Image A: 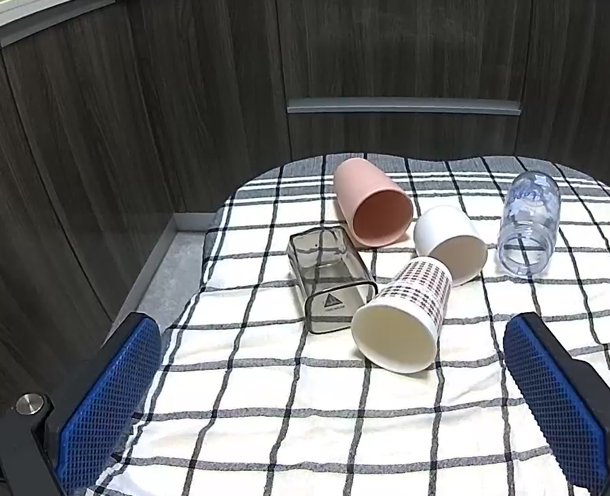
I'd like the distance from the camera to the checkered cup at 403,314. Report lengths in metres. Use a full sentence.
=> The distance between the lens and the checkered cup at 403,314 is 0.311 metres.
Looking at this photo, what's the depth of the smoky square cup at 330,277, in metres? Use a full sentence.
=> Measured from the camera, the smoky square cup at 330,277 is 0.374 metres away.
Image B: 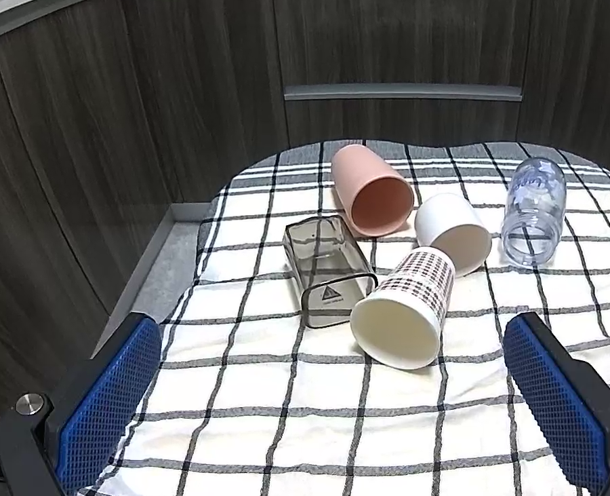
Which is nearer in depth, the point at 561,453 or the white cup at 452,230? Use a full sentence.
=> From the camera's viewpoint, the closer of the point at 561,453 and the white cup at 452,230 is the point at 561,453.
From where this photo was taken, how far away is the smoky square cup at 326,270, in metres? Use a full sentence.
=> From the viewpoint of this photo, the smoky square cup at 326,270 is 0.365 metres away.
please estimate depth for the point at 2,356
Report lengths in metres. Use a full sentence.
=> The estimated depth of the point at 2,356 from the camera is 0.554 metres.
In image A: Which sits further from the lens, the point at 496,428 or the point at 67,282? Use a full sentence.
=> Of the two, the point at 67,282 and the point at 496,428, the farther is the point at 67,282.
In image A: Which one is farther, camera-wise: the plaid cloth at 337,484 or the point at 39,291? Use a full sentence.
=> Between the plaid cloth at 337,484 and the point at 39,291, the more distant from the lens is the point at 39,291.
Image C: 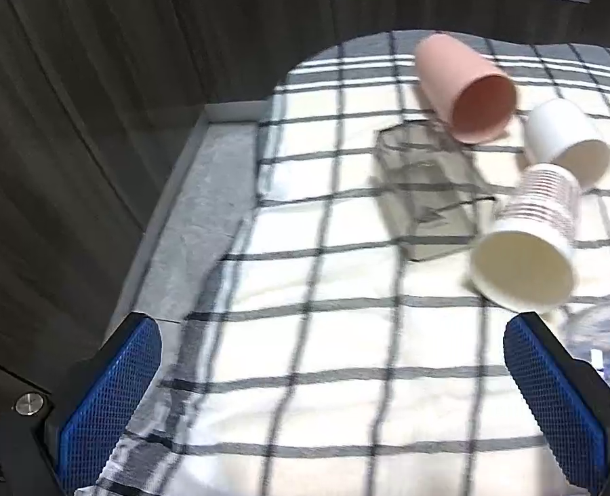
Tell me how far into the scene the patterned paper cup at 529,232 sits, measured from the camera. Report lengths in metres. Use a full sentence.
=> The estimated depth of the patterned paper cup at 529,232 from the camera is 0.214 metres.
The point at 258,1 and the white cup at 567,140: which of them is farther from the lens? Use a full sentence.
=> Of the two, the point at 258,1 and the white cup at 567,140, the farther is the point at 258,1.
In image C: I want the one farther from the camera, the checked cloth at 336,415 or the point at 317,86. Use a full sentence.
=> Of the checked cloth at 336,415 and the point at 317,86, the one with the larger depth is the point at 317,86.
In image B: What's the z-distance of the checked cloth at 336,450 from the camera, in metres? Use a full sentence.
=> The photo places the checked cloth at 336,450 at a depth of 0.282 metres.
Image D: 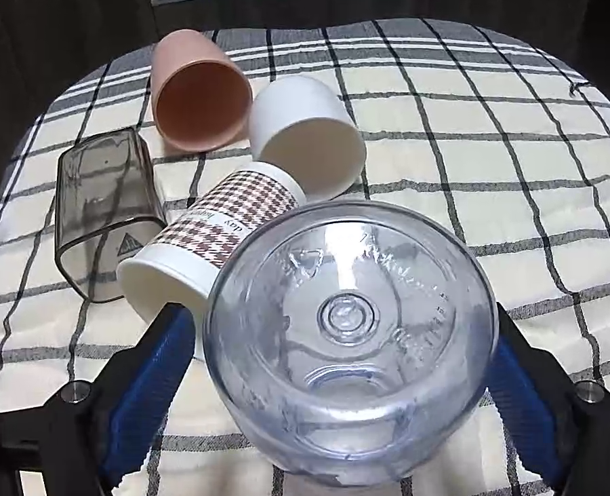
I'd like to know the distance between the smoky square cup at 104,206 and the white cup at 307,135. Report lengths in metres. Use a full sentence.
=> The 3D distance between the smoky square cup at 104,206 and the white cup at 307,135 comes to 0.122 metres.
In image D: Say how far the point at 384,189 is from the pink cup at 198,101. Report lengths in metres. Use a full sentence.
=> The distance separating the point at 384,189 and the pink cup at 198,101 is roughly 0.158 metres.
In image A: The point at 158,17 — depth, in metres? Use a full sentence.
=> The camera is separated from the point at 158,17 by 0.861 metres.
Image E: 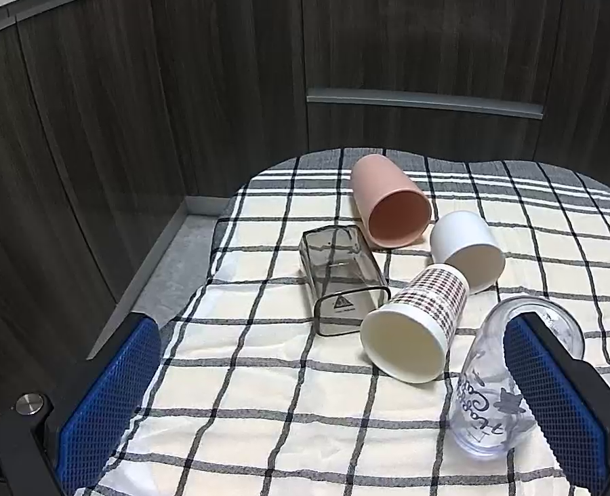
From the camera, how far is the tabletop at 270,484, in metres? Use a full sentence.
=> The z-distance from the camera to the tabletop at 270,484 is 0.270 metres.
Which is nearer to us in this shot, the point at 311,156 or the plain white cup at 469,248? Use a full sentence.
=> Between the point at 311,156 and the plain white cup at 469,248, the one more in the foreground is the plain white cup at 469,248.
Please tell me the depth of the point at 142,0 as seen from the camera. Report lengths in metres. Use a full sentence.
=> In this image, the depth of the point at 142,0 is roughly 0.820 metres.
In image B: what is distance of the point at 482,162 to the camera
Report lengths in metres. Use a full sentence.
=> The estimated depth of the point at 482,162 from the camera is 0.546 metres.
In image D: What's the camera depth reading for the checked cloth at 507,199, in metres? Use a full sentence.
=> The distance between the lens and the checked cloth at 507,199 is 0.263 metres.
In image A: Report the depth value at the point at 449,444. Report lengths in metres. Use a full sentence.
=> Seen from the camera, the point at 449,444 lies at a depth of 0.284 metres.
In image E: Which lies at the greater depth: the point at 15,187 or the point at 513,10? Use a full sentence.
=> Of the two, the point at 15,187 and the point at 513,10, the farther is the point at 513,10.
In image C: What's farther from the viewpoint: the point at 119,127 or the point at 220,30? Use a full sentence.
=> In terms of distance to the camera, between the point at 119,127 and the point at 220,30 the larger belongs to the point at 220,30.
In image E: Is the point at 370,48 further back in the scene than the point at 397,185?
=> yes
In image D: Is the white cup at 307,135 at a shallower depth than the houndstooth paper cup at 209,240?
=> no
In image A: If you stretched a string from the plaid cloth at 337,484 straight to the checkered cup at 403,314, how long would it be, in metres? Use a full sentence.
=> The actual distance between the plaid cloth at 337,484 and the checkered cup at 403,314 is close to 0.140 metres.
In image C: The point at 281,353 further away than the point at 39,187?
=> no
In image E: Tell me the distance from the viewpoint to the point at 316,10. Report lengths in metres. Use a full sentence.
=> The photo places the point at 316,10 at a depth of 0.816 metres.
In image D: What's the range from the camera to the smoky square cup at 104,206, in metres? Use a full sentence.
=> The smoky square cup at 104,206 lies at roughly 0.214 metres from the camera.
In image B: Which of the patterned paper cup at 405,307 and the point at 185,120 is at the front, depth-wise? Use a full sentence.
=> Of the patterned paper cup at 405,307 and the point at 185,120, the shallower in depth is the patterned paper cup at 405,307.
